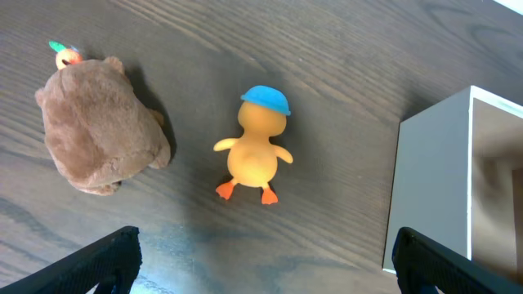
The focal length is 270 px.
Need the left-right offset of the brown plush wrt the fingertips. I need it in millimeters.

left by 114 mm

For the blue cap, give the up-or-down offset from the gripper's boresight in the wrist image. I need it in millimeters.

up by 3 mm

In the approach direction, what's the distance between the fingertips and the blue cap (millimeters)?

187 mm

